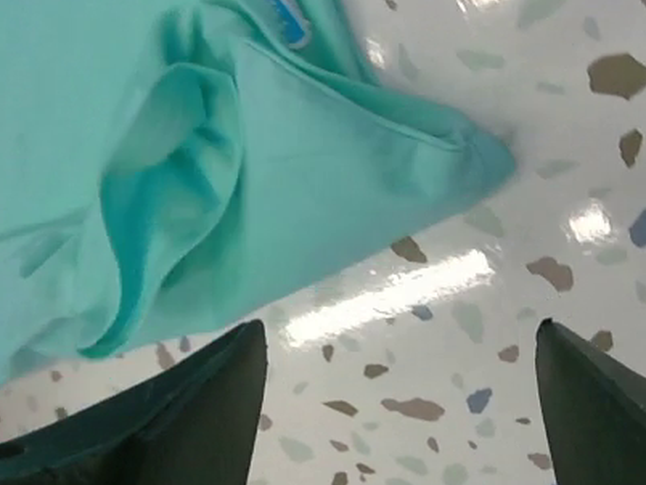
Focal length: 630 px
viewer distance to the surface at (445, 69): 9.5 inches
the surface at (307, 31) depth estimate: 10.0 inches
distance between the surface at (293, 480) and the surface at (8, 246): 8.1 inches
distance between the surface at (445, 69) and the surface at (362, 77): 1.3 inches
